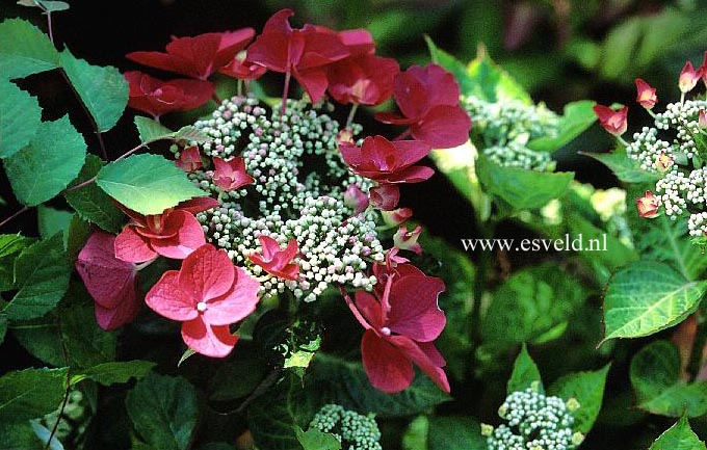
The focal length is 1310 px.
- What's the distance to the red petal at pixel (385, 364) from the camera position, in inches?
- Roughly 17.1 in.
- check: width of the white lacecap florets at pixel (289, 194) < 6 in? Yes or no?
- Yes.
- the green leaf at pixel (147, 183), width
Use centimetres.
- I'd say 2.0 cm.
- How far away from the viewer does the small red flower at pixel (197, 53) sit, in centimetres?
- I'd say 49.1 cm.
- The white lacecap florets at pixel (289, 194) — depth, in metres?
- Depth: 0.461 m.
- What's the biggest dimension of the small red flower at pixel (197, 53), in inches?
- 1.8 in or so.
